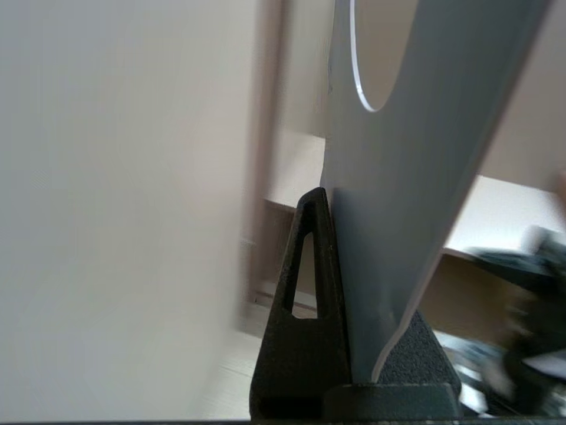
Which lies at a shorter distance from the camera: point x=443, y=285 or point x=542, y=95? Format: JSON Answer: {"answer": "point x=542, y=95"}
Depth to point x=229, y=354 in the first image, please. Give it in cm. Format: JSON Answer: {"answer_cm": 109.3}
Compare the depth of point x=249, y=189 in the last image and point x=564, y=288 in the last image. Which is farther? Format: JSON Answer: {"answer": "point x=249, y=189 in the last image"}
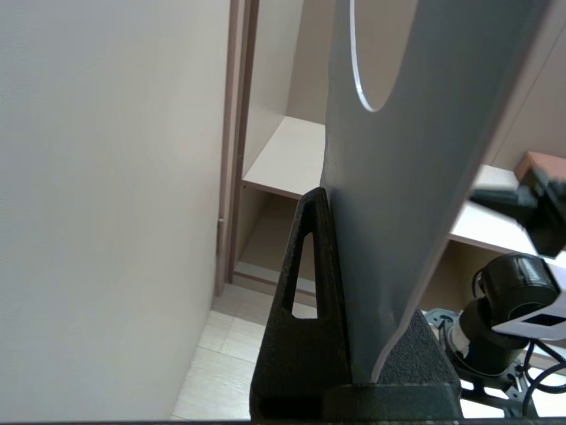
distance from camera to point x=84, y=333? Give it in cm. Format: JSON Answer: {"answer_cm": 45.4}
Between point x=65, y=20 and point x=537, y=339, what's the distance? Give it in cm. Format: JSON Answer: {"answer_cm": 59.0}
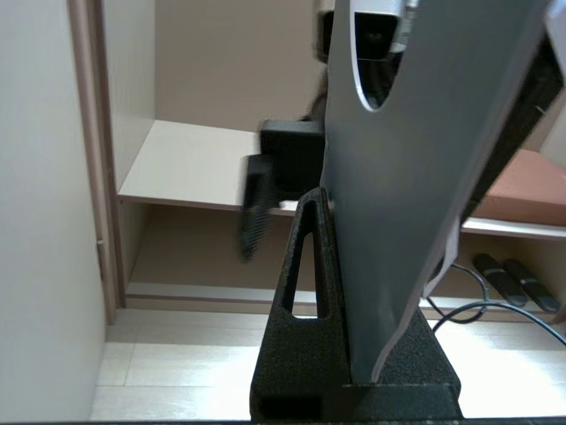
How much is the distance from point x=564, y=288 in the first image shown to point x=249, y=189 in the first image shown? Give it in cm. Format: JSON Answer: {"answer_cm": 71.2}
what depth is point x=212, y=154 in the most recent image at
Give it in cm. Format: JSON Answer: {"answer_cm": 123.2}
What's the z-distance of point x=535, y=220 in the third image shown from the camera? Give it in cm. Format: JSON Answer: {"answer_cm": 122.9}
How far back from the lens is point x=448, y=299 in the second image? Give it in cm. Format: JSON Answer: {"answer_cm": 126.7}
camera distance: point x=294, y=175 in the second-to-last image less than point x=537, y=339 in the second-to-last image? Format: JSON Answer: {"answer": false}
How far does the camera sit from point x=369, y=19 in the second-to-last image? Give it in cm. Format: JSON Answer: {"answer_cm": 113.1}
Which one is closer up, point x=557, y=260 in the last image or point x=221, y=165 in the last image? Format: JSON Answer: {"answer": "point x=221, y=165 in the last image"}
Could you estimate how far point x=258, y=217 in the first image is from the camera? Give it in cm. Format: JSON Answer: {"answer_cm": 106.7}
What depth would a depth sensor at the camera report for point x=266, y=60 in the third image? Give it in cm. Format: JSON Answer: {"answer_cm": 121.6}
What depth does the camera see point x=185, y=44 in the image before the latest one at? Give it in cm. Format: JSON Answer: {"answer_cm": 58.7}
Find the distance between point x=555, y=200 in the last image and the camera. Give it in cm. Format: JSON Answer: {"answer_cm": 120.9}
